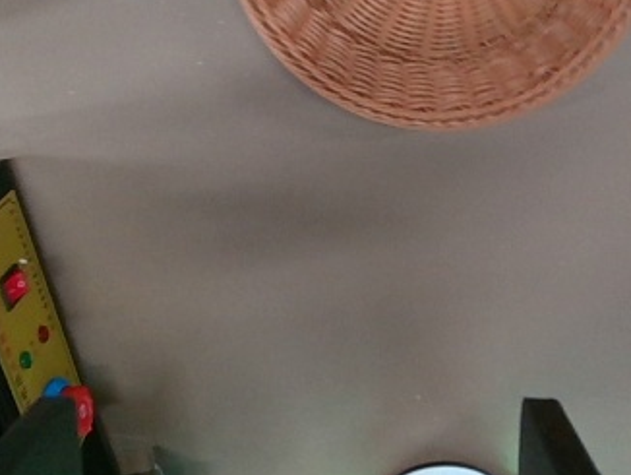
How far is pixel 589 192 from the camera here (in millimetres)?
602

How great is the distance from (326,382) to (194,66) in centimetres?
30.8

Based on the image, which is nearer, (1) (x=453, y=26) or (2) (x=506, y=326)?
(1) (x=453, y=26)

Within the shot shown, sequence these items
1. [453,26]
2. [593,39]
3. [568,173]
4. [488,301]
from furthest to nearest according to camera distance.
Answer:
[488,301], [568,173], [453,26], [593,39]

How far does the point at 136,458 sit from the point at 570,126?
1.656ft

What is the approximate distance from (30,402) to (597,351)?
0.477 metres

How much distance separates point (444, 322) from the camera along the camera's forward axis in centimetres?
66.5

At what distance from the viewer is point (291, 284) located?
2.150ft

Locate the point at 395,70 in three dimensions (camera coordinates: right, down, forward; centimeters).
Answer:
(6.0, -12.3, 54.4)

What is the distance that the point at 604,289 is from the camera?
2.104 ft

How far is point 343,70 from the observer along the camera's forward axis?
530 millimetres

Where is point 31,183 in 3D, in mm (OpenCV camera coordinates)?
(-230, -46, 626)

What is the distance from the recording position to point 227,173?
612 millimetres

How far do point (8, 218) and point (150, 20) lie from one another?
0.189 meters

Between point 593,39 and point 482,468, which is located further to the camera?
point 482,468

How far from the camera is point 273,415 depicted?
719 millimetres

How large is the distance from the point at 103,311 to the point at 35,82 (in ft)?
0.679

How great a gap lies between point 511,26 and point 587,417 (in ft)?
1.247

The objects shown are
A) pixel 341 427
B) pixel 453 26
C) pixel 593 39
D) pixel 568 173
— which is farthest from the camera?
pixel 341 427

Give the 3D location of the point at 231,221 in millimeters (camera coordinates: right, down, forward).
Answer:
(-69, -14, 632)

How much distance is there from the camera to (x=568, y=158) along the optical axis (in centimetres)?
59.0

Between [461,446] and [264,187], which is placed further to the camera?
[461,446]

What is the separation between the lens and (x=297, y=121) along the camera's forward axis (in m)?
0.589
